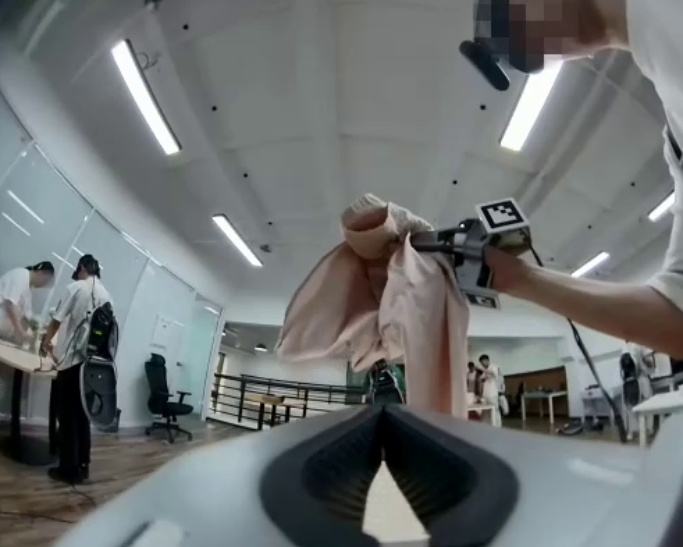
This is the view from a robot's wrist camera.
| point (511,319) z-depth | 12 feet |
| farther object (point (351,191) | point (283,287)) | Point (283,287) |
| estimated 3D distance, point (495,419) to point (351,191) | 15 feet |
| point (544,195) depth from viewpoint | 6 feet |
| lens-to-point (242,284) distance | 15 feet |
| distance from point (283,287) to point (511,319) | 16 feet |
